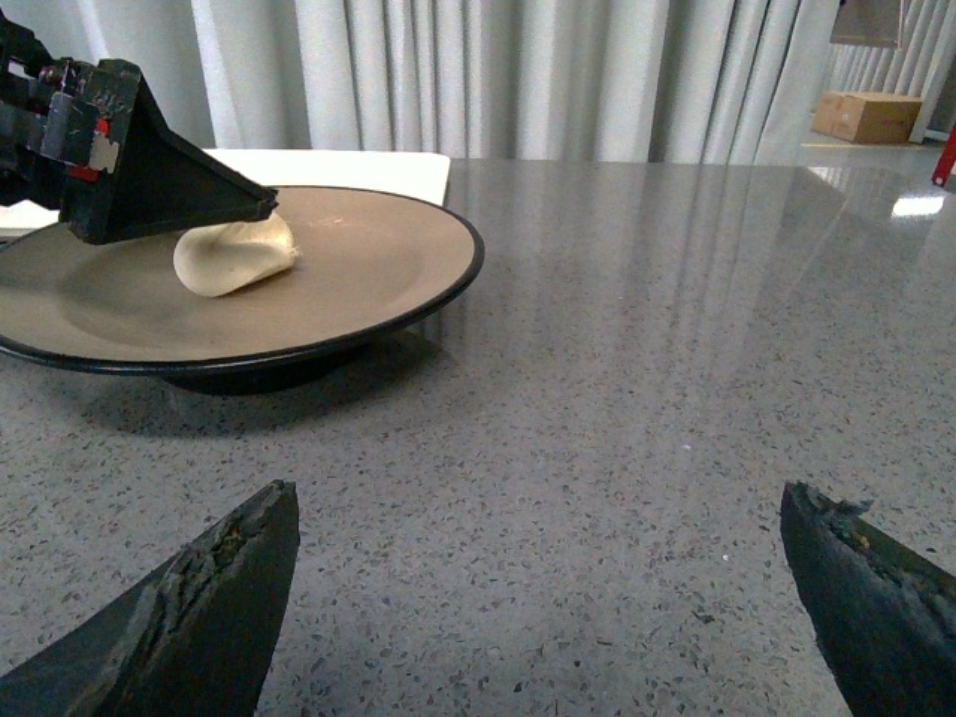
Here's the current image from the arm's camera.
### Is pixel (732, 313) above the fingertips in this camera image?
yes

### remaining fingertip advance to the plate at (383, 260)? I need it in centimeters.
approximately 23.2 centimeters

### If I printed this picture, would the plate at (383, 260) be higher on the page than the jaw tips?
yes

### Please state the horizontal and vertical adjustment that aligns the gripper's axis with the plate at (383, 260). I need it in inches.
left by 2.4 inches / down by 1.7 inches

